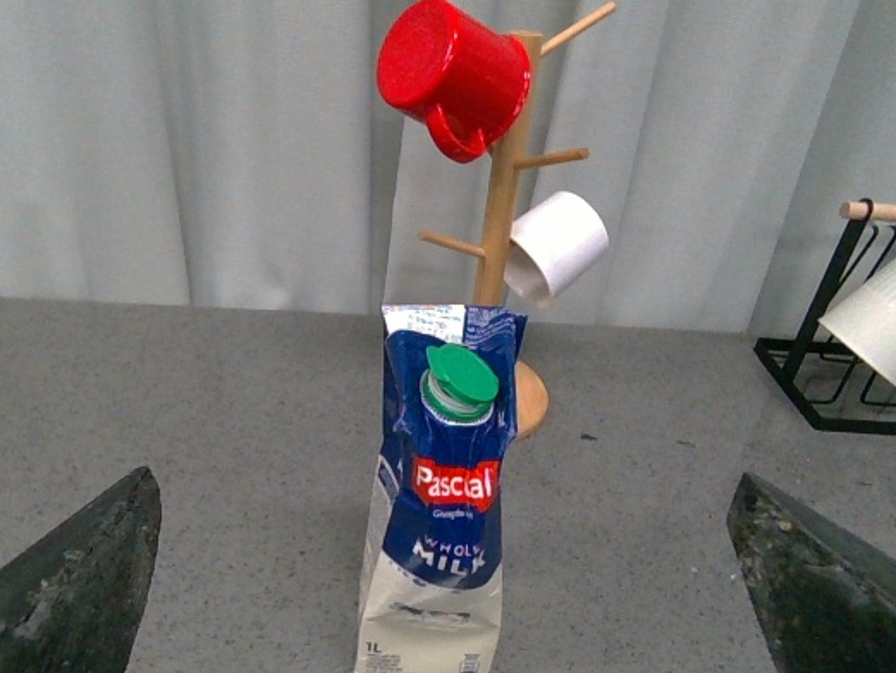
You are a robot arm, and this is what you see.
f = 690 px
How far should the jaws open to grab the cup at (456, 74)? (Unit: centimetres) Round it. Measured across, the cup at (456, 74) comes to 9 centimeters.
